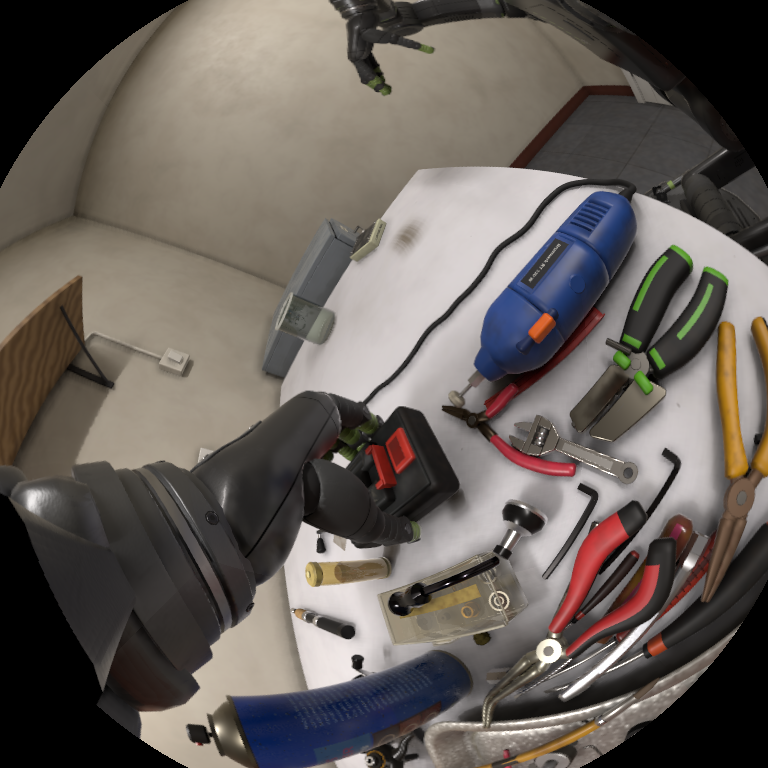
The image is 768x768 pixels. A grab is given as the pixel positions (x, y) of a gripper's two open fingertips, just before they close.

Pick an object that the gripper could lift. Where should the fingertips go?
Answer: [[465, 543], [478, 621]]

